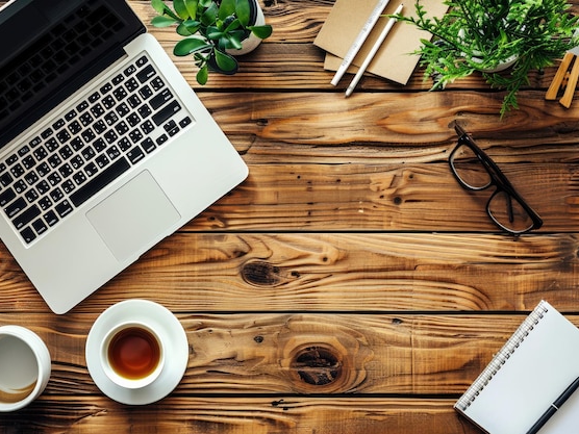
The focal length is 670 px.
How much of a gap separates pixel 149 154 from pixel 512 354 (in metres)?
0.67

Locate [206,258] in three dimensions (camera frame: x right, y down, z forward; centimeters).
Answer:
(-14, 7, 111)

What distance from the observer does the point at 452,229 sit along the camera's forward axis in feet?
3.65

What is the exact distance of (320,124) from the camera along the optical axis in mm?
1123

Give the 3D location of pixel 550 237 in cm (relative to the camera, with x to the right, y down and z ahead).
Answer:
(44, 3, 111)

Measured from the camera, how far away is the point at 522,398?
1068 millimetres

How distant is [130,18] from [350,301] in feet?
1.88

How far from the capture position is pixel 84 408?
110 cm

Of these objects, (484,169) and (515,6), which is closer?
(515,6)

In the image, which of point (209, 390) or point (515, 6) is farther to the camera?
point (209, 390)

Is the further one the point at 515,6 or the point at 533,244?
the point at 533,244

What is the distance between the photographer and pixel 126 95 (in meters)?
1.05

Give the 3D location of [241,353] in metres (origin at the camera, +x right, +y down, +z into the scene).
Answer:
(-0.08, 0.23, 1.10)

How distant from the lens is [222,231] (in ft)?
3.66

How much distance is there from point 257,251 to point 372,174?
9.1 inches

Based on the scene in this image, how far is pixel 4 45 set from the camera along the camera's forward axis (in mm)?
1015

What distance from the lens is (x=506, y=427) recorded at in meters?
1.07

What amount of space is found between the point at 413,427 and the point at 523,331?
0.24m

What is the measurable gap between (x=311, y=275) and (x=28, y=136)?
19.9 inches

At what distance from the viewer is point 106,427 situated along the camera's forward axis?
110 cm

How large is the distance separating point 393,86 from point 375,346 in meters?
0.44
